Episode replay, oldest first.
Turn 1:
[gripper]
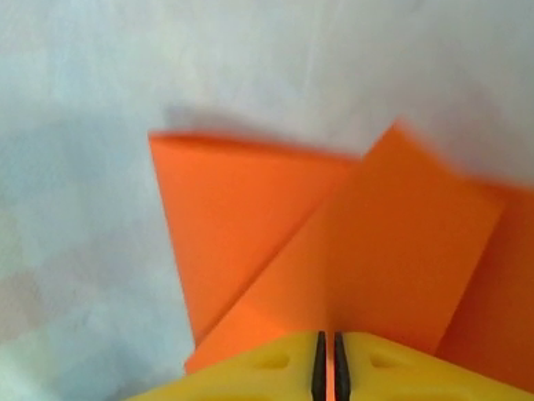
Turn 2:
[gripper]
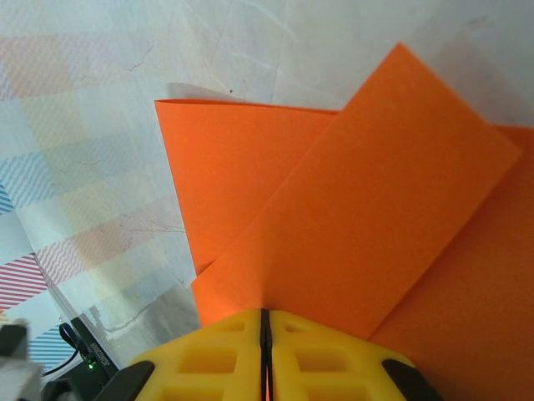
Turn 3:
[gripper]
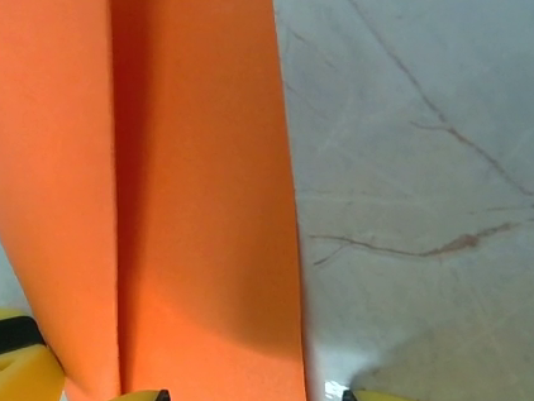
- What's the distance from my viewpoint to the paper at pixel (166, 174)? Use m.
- ~0.091 metres
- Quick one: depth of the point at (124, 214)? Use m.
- ~0.103 metres
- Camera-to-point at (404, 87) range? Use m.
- ~0.062 metres
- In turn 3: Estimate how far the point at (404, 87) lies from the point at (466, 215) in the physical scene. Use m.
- ~0.018 metres
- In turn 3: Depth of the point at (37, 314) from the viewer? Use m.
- ~0.145 metres
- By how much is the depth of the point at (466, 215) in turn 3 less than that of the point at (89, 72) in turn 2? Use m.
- 0.054 metres
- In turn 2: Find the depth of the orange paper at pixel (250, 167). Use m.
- ~0.072 metres
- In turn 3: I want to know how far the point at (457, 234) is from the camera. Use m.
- ~0.066 metres
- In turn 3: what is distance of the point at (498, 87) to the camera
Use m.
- ~0.056 metres
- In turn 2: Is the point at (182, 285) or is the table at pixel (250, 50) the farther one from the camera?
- the point at (182, 285)
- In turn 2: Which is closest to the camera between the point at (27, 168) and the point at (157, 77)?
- the point at (157, 77)
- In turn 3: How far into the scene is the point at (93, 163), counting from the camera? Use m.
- ~0.101 metres
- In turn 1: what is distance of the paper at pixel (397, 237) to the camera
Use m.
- ~0.080 metres
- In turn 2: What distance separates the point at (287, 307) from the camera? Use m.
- ~0.081 metres
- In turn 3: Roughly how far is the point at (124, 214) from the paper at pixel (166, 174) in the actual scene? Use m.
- ~0.018 metres
